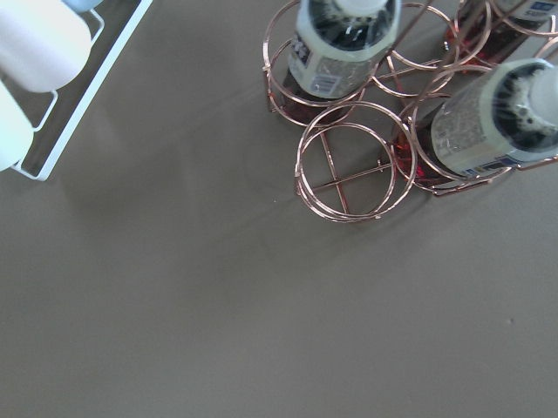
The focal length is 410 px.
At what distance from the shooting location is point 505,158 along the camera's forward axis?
248mm

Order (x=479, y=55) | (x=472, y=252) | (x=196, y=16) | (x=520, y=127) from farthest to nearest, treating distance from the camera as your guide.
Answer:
(x=196, y=16), (x=472, y=252), (x=479, y=55), (x=520, y=127)

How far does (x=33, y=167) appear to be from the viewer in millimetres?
405

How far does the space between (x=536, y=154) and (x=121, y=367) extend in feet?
1.283

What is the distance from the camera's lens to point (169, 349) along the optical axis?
39.6 cm

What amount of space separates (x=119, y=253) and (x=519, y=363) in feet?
1.323

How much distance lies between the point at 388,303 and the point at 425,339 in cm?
4.8

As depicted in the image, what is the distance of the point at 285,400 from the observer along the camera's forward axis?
1.276 feet

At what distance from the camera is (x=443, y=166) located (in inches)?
12.22

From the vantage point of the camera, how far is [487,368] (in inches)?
15.24

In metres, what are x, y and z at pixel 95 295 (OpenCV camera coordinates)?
(-0.183, 0.084, 0.403)

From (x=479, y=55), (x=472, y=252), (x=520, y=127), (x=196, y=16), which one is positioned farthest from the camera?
(x=196, y=16)

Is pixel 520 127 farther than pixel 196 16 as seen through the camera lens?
No

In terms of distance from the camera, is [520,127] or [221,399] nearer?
[520,127]

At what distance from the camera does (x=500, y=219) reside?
399 mm

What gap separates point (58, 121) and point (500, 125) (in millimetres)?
396

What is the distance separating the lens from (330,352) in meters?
0.392

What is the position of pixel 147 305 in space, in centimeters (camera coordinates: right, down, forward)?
(-13.0, 9.3, 40.1)

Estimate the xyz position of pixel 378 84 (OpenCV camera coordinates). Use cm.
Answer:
(10.0, -12.8, 40.8)

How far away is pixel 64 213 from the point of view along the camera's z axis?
0.411m

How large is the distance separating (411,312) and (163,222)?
0.259m

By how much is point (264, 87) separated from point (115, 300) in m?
0.261

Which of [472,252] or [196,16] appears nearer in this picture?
[472,252]
